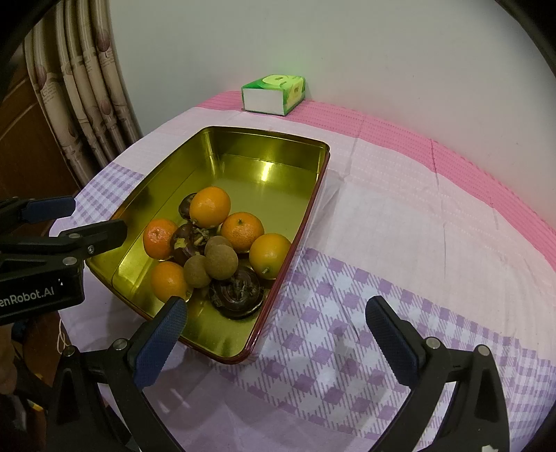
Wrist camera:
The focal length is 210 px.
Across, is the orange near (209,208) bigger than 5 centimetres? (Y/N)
N.
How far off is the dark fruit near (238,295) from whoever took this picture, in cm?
14.8 centimetres.
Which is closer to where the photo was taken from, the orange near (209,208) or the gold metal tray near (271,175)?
The orange.
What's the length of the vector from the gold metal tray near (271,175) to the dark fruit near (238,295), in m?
0.166 metres.
